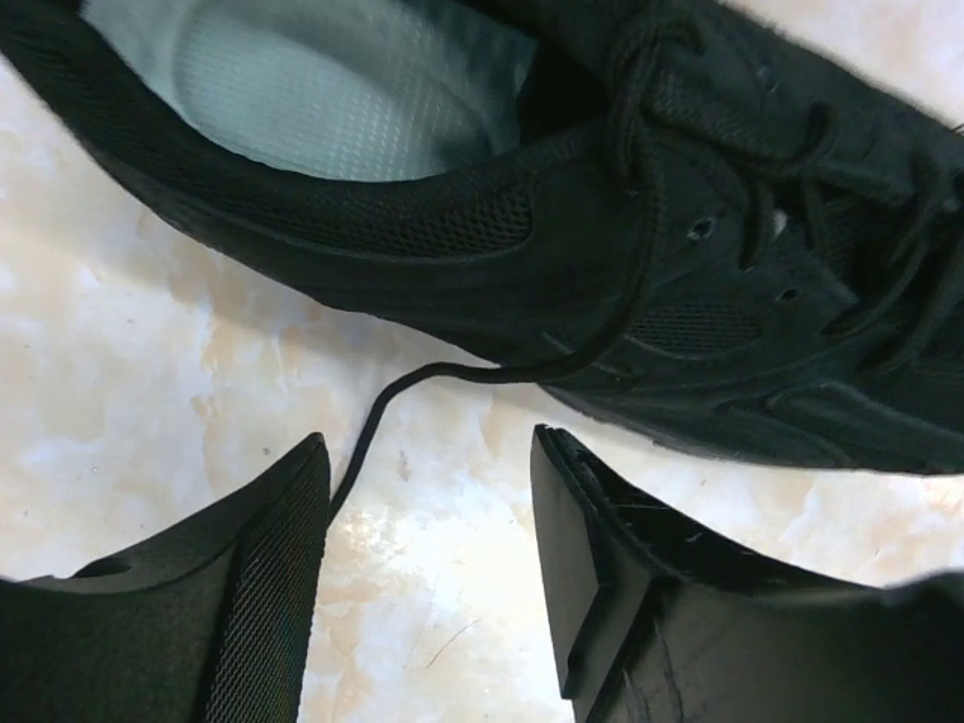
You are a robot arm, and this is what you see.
how far left or right do the fingers have to go to be in line with the smooth pale insole
[inches] 0.8 in left
Sideways move to line up with the shoe located at <589, 184>, please. [inches] 0.9 in right
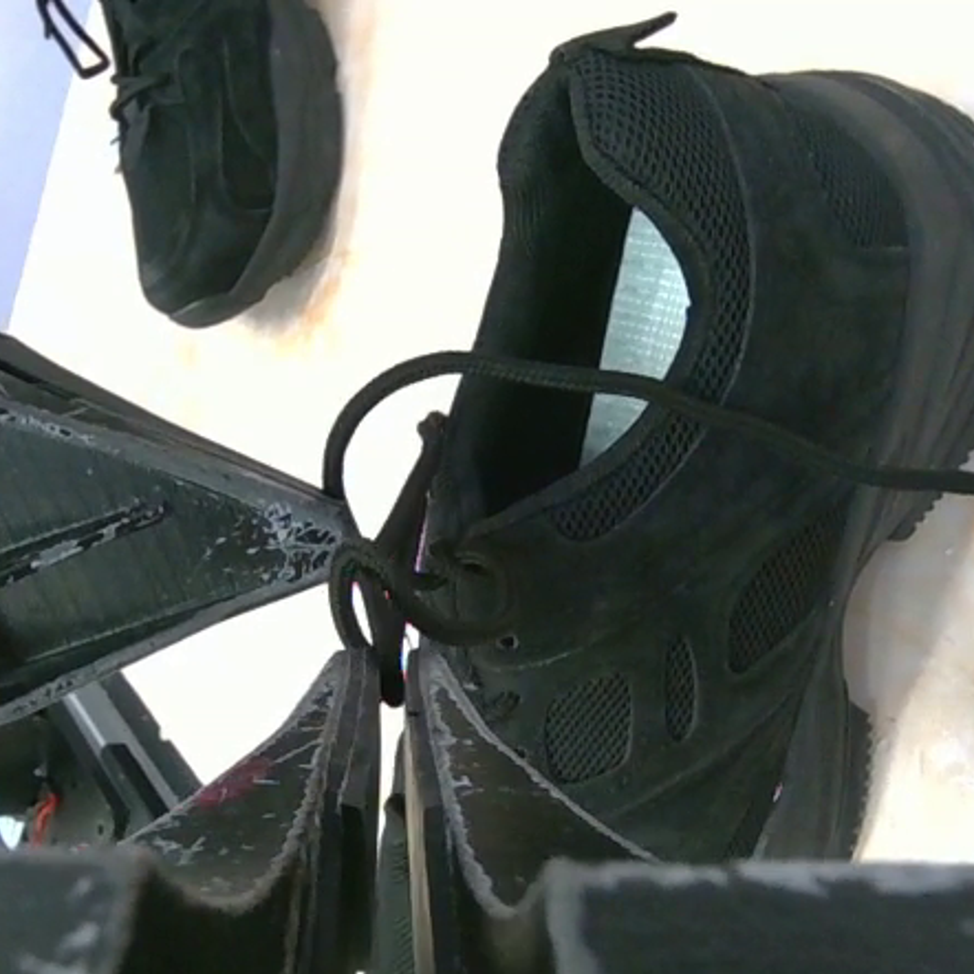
how far left or right do the fingers have to go to be in line with the shoe located at <228, 104>
[inches] 2.7 in left
Sideways move to line up with the smooth pale insole, please. [inches] 2.1 in right
